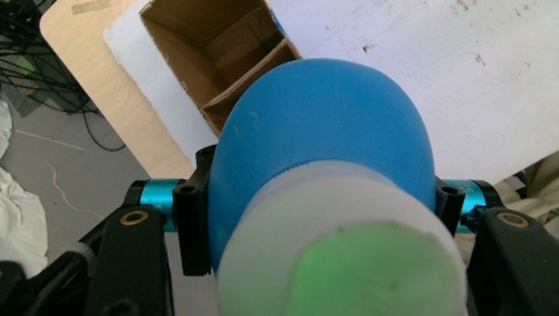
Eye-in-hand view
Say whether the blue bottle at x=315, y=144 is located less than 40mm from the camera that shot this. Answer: No.
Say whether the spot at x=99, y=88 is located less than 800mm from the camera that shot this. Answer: Yes.
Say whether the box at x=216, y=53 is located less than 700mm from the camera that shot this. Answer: Yes.
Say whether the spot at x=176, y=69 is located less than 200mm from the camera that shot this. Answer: No.
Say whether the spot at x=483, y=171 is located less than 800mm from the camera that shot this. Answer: Yes.
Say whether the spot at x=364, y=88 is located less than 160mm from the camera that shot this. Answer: Yes.
